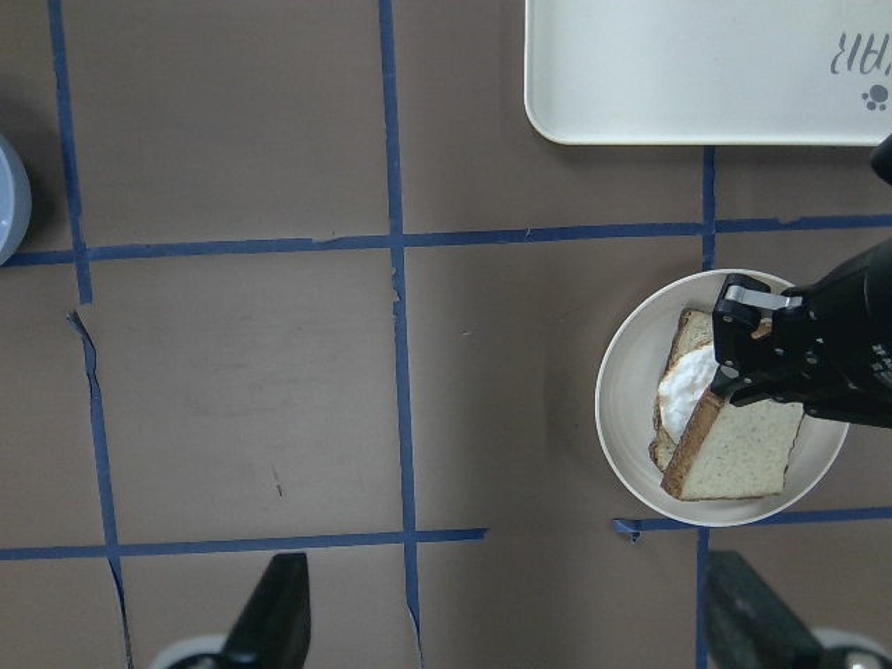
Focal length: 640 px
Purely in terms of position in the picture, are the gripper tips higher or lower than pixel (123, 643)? In the picture, the gripper tips appear higher than pixel (123, 643).
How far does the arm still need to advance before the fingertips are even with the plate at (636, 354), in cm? About 34.8 cm.
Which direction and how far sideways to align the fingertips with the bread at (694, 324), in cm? Should be 17.3 cm right.
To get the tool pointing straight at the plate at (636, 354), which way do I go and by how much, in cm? The move is 13.3 cm right and 0.7 cm up.
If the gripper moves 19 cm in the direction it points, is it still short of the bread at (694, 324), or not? yes
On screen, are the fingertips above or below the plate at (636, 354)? In the camera image, the fingertips are below the plate at (636, 354).
